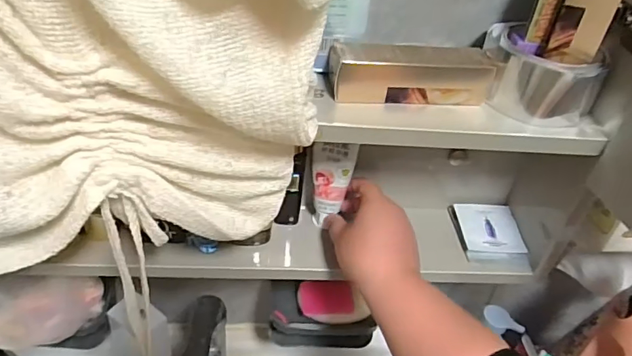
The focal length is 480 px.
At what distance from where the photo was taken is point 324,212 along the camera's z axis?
0.48 m

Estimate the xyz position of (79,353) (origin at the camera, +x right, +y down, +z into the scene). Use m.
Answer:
(-0.333, 0.247, 0.669)

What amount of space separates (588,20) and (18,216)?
1.403ft

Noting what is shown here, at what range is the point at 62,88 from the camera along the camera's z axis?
0.26 metres

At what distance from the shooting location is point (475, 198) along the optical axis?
0.57 meters

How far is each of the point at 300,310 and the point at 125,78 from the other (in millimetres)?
370

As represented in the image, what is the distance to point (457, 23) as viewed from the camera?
0.42m

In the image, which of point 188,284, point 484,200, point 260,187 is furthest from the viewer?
point 188,284

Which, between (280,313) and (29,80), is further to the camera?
(280,313)

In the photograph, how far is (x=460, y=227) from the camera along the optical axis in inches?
20.09

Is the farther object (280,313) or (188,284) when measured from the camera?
(188,284)

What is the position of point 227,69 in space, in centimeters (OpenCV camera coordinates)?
(-4.7, -5.7, 25.1)

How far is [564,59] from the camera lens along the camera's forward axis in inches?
15.37

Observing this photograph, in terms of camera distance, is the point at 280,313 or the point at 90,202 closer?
the point at 90,202

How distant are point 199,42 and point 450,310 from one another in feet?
0.83

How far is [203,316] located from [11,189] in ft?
0.93

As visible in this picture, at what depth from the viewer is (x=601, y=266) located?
58.2 centimetres

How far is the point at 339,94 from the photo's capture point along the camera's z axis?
14.60 inches

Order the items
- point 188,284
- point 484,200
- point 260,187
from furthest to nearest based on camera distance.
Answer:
point 188,284
point 484,200
point 260,187

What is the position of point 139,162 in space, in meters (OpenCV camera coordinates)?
(-0.111, -0.010, 0.300)

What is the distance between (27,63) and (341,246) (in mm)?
273

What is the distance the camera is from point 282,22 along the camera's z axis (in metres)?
0.25

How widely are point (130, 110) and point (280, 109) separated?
0.09 m
